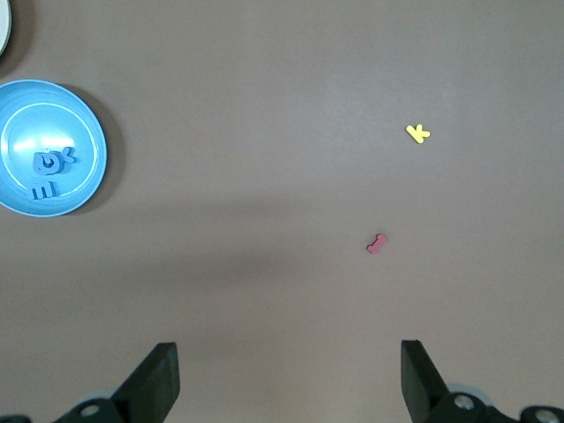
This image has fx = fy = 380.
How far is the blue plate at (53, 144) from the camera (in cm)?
55.0
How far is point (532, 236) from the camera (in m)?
0.610
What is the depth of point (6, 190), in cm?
56.2
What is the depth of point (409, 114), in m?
0.577
